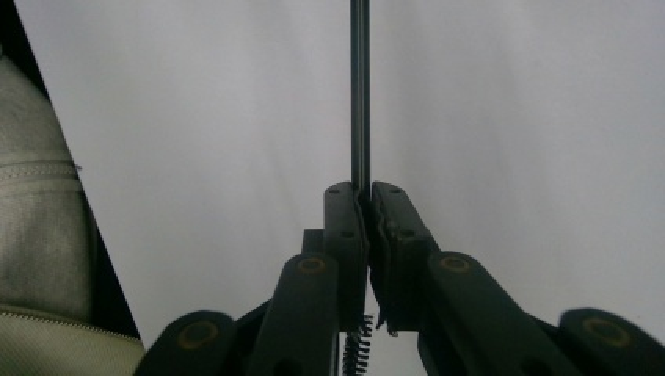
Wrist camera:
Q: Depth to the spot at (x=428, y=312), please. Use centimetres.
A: I'd estimate 7.1 cm.
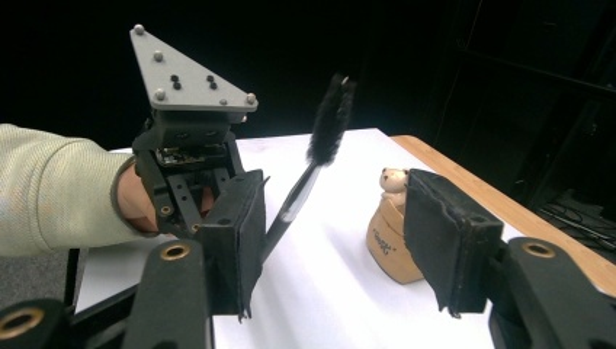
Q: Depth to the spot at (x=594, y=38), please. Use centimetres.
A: I'd estimate 117.9 cm.
